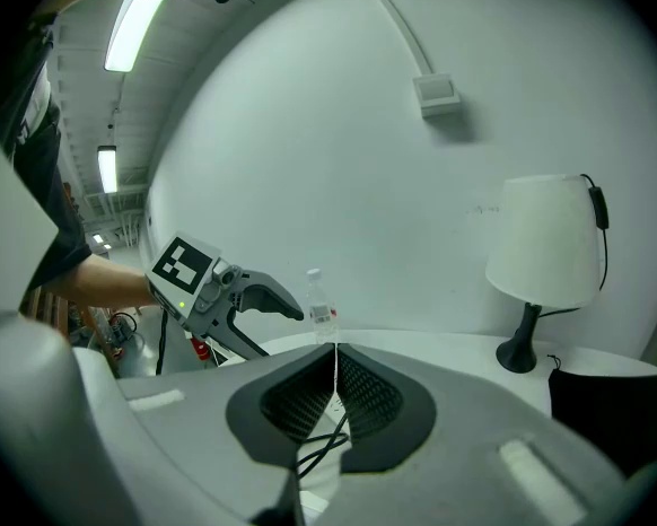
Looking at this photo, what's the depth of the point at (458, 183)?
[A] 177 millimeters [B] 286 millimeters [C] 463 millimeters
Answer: B
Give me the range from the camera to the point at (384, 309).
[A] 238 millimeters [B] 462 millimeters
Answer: B
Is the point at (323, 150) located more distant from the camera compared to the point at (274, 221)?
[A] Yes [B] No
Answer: B
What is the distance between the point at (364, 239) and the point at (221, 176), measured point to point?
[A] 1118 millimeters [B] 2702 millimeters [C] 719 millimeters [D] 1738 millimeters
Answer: C
